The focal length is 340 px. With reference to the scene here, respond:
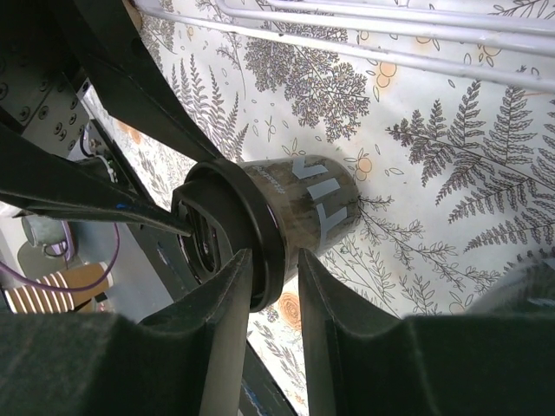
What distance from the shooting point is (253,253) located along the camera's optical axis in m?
0.157

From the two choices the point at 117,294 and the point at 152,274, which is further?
the point at 117,294

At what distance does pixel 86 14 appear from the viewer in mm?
120

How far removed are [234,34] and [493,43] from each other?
19.0cm

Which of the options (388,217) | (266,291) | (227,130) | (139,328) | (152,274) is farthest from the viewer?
(152,274)

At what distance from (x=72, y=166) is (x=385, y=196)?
6.79 inches

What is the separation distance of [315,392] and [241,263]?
0.051 meters

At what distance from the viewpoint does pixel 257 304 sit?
0.555 feet

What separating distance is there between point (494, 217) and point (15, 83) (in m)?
0.222

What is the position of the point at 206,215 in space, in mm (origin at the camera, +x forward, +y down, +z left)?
(160, 2, 33)

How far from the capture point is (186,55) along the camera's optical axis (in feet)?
1.075

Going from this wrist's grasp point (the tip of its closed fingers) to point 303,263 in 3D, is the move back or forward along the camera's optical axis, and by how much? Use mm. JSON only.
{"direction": "back", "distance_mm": 24}

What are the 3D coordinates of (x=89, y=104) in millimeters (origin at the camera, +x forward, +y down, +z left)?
(550, -175, 306)

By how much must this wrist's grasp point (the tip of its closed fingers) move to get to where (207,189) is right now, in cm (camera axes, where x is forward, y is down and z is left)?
(2.0, -3.0, 3.3)

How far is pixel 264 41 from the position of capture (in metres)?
0.253

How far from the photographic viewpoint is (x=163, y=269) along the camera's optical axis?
52.7 centimetres

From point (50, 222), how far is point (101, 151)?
0.394 metres

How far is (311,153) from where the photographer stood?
0.252 meters

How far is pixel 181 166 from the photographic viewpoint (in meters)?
0.394

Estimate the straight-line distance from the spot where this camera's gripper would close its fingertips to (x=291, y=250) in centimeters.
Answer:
1.9

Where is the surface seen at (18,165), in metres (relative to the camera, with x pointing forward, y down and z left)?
(0.115, -0.016, 0.089)

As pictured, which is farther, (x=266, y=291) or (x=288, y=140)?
(x=288, y=140)

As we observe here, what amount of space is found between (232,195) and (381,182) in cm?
10.3

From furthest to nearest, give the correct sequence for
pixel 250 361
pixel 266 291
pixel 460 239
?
pixel 250 361
pixel 460 239
pixel 266 291

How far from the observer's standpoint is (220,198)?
16.4 centimetres

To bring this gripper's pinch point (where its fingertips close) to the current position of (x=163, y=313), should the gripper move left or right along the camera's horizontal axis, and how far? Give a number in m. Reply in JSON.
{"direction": "left", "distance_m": 0.025}

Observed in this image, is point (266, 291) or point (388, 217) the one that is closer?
point (266, 291)
